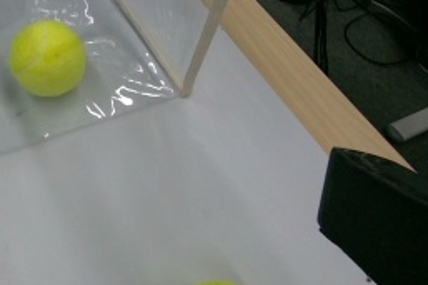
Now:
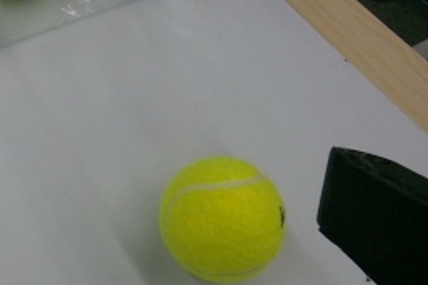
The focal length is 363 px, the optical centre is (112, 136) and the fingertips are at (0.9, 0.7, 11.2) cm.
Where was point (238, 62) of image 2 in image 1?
[246, 172]
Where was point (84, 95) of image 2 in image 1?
[104, 198]
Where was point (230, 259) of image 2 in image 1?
out of view
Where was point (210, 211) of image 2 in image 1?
out of view
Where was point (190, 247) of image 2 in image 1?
out of view
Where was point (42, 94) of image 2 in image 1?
[66, 194]
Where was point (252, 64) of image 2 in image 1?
[258, 175]
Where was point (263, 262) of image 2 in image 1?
out of view
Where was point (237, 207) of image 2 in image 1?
out of view
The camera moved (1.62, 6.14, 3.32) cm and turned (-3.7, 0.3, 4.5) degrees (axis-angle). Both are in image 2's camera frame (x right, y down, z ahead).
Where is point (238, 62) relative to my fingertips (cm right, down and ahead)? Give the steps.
In image 1: (246, 172)
Lens distortion: small
Without the rotation = (246, 172) rotated by (3.7, -0.3, -4.5) degrees = (245, 138)
Parallax in y = 138 - 62 = 76 px
Pixels from centre = 138 - 136 = 2 px
Depth = (focal length * move down - pixels from centre * move ahead) / parallax = (363 * 6.14 - 2 * 3.32) / 76 = (2228.82 - 6.64) / 76 = 2222.18 / 76 = 29.2 cm
Right of the camera = (x - centre x) * depth / focal length = (238 - 112) * 29.2 / 363 = 10.1 cm
Down from the camera = (y - centre y) * depth / focal length = (62 - 136) * 29.2 / 363 = -6.0 cm
From the fingertips = (right, down, depth) - fingertips = (10.1, -6.0, 29.2) - (0.9, 0.7, 11.2) = (9.2, -6.7, 18.0) cm
Would closing now pinch that exact spot? no
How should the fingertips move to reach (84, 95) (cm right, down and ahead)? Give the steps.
In image 1: (104, 198)
Lens distortion: small
Without the rotation = (104, 198) rotated by (3.7, -0.3, -4.5) degrees = (106, 175)
Parallax in y = 175 - 95 = 80 px
Pixels from centre = 175 - 136 = 39 px
Depth = (focal length * move down - pixels from centre * move ahead) / parallax = (363 * 6.14 - 39 * 3.32) / 80 = (2228.82 - 129.48) / 80 = 2099.34 / 80 = 26.2 cm
Right of the camera = (x - centre x) * depth / focal length = (84 - 112) * 26.2 / 363 = -2.0 cm
Down from the camera = (y - centre y) * depth / focal length = (95 - 136) * 26.2 / 363 = -3.0 cm
From the fingertips = (right, down, depth) - fingertips = (-2.0, -3.0, 26.2) - (0.9, 0.7, 11.2) = (-2.9, -3.7, 15.0) cm
Would closing now pinch that exact spot? no
